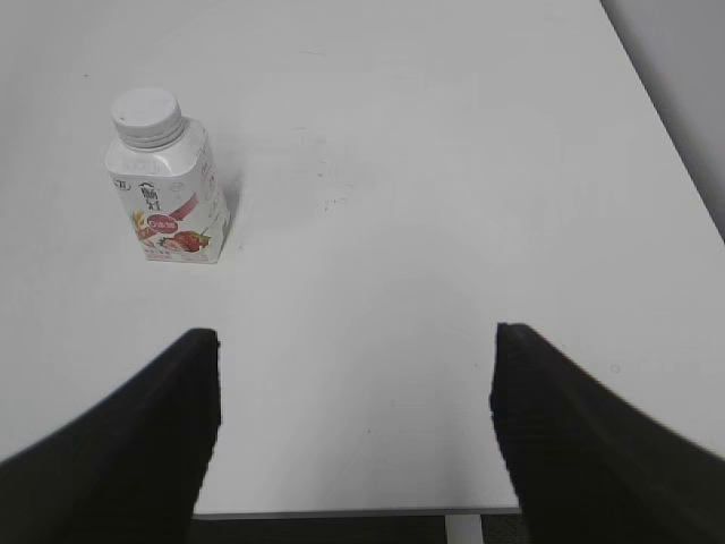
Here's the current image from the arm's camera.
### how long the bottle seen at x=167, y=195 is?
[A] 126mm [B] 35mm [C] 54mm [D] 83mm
A

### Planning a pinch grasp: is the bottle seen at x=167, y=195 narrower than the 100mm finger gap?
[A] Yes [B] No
A

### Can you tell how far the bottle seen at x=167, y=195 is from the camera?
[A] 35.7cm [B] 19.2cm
A

